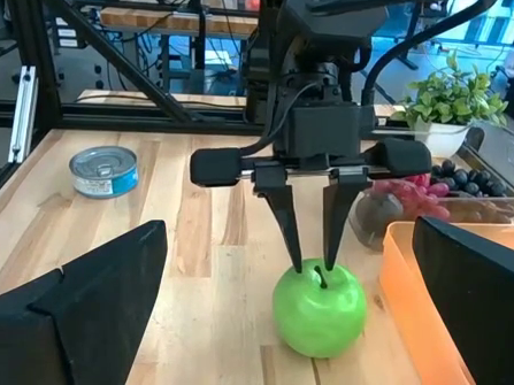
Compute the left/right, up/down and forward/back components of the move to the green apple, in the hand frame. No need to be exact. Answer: 0.03 metres to the right, then 0.14 metres down, then 0.14 metres forward
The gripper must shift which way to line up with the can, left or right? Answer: left
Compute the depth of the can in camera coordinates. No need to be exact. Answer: ~0.49 metres
